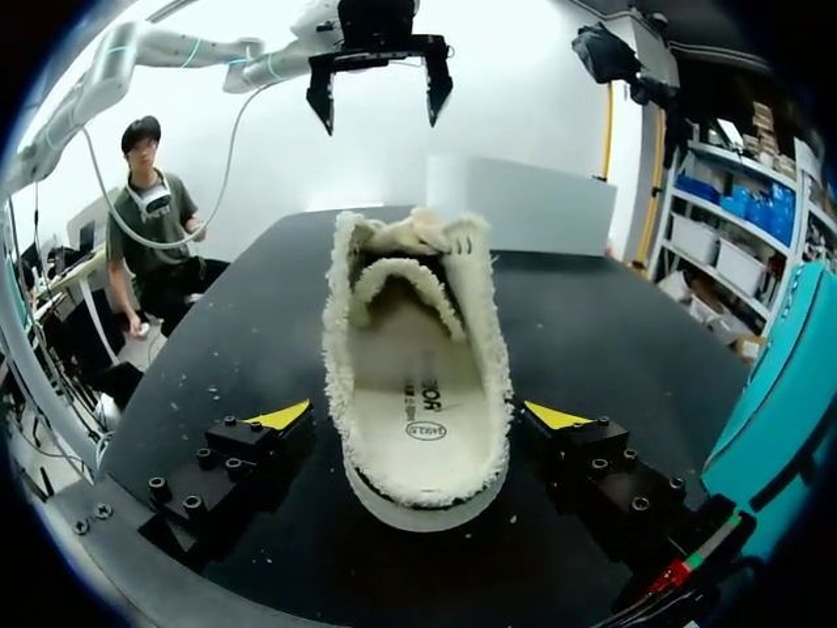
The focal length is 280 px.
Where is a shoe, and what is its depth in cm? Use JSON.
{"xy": [425, 288], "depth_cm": 14.5}
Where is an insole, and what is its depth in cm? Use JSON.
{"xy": [420, 412], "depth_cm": 11.9}
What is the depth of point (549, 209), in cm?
38.0
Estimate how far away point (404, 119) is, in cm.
121.5
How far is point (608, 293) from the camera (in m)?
0.302
